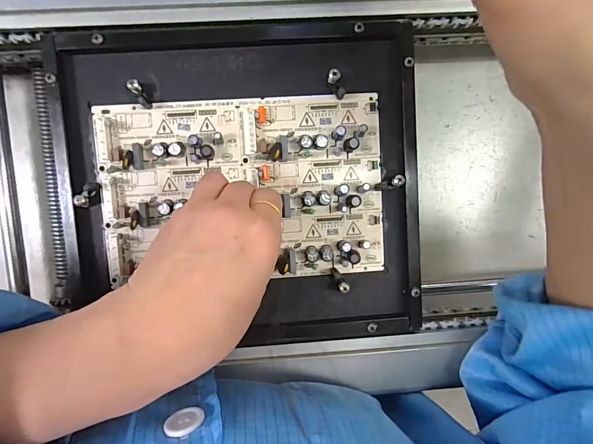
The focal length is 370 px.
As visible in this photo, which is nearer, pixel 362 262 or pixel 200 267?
pixel 200 267

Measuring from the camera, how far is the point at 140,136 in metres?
0.27

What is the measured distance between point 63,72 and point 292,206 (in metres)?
0.19

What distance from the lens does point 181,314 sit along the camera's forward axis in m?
0.18

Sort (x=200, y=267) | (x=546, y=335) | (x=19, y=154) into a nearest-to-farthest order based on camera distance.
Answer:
(x=200, y=267) → (x=546, y=335) → (x=19, y=154)

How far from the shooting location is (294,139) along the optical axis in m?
0.28

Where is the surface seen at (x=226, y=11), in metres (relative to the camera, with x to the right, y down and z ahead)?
(-0.050, -0.150, 0.260)

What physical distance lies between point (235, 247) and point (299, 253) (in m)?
0.11

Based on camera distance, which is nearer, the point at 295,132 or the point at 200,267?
the point at 200,267

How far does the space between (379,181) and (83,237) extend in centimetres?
22.6

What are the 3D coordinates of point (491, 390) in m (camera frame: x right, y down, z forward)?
(0.133, 0.115, 0.249)

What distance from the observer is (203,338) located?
17.8cm

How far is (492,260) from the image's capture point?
1.293ft

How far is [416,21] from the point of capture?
0.28 m

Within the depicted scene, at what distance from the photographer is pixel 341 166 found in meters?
0.28

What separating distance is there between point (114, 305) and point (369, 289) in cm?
18.5

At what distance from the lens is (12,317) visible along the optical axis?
0.22 m

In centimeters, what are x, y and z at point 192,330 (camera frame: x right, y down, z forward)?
(-5.0, 5.2, 17.5)

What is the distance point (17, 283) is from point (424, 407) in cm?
37.5

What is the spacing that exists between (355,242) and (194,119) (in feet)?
0.51

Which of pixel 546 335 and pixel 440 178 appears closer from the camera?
pixel 546 335

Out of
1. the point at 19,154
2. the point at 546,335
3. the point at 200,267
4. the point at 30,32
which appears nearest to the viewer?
the point at 200,267

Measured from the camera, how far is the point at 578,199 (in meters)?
0.19
